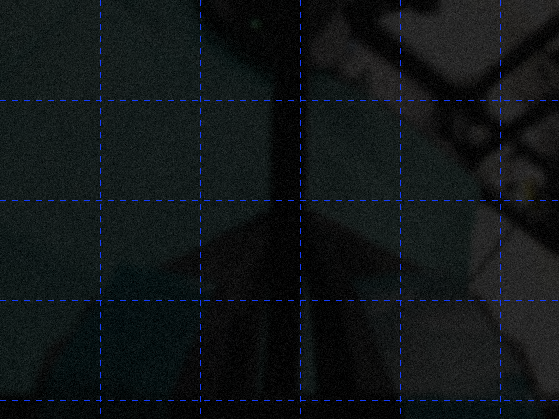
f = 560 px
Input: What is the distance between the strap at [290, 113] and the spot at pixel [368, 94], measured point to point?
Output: I'd say 20.3 inches.
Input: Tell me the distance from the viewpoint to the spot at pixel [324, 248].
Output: That's 4.4 inches.
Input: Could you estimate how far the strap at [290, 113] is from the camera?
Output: That's 5.8 inches.
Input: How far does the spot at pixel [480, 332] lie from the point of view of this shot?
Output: The camera is 2.8 inches from the spot at pixel [480, 332].
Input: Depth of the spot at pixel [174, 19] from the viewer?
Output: Its depth is about 20.6 inches.
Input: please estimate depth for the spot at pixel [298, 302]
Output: Looks like 6.1 inches.
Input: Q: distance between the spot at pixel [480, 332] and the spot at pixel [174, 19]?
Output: roughly 19.8 inches
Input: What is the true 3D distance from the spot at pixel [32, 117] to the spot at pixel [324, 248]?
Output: 12.6 inches or so.
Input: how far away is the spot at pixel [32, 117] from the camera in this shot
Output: Approximately 14.7 inches.
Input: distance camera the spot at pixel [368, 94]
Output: Roughly 25.3 inches from the viewpoint.
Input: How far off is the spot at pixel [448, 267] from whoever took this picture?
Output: Maybe 22.7 inches.
